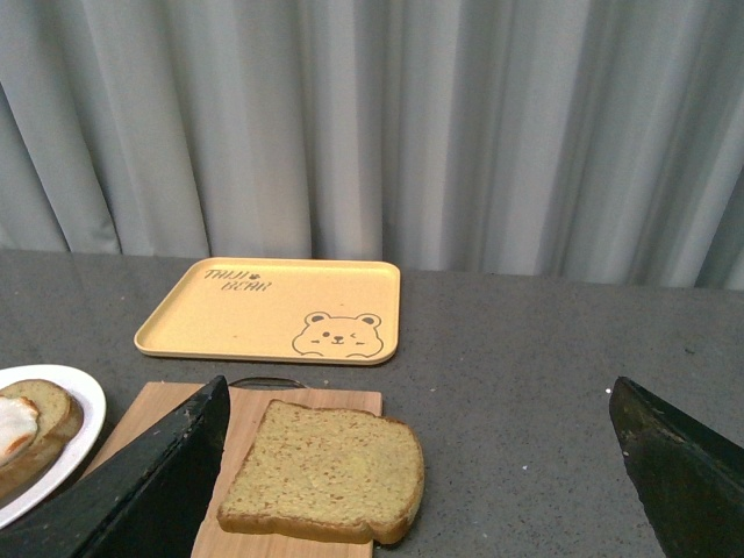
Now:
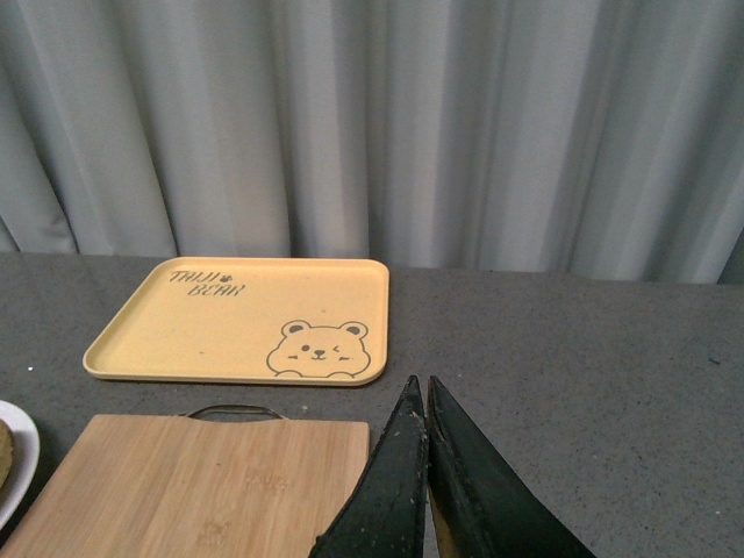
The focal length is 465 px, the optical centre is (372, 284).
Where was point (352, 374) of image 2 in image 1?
[367, 356]
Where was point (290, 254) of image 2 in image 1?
[311, 255]
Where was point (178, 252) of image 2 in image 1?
[211, 253]
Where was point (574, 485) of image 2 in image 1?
[558, 446]
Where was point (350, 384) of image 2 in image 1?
[365, 363]
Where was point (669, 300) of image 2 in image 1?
[653, 300]
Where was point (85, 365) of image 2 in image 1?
[136, 344]
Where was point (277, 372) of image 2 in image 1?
[301, 353]
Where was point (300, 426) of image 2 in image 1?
[323, 393]
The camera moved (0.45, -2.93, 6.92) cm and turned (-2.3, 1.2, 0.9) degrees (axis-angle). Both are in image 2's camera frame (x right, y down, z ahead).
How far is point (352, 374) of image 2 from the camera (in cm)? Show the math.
Same point in image 1: (367, 356)
Lens distortion: small
Corrected for the turn = (367, 356) rotated by (2.3, -1.2, -0.9) degrees = (358, 337)
Disparity in y = 337 - 374 = -37 px
Pixels from centre = 337 - 284 = 53 px
Depth = (focal length * move down - pixels from centre * move ahead) / disparity = (465 * (-2.93) - 53 * 6.92) / (-37) = (-1362.45 - 366.76) / (-37) = -1729.21 / (-37) = 46.7 cm
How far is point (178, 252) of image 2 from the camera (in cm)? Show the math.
Same point in image 1: (211, 253)
Lens distortion: small
Corrected for the turn = (211, 253) rotated by (2.3, -1.2, -0.9) degrees = (199, 237)
Disparity in x = 199 - 178 = 21 px
Pixels from centre = 199 - 372 = -173 px
Depth = (focal length * move right - pixels from centre * move ahead) / disparity = (465 * 0.45 - (-173) * 6.92) / 21 = (209.25 - (-1197.16)) / 21 = 1406.41 / 21 = 67.0 cm
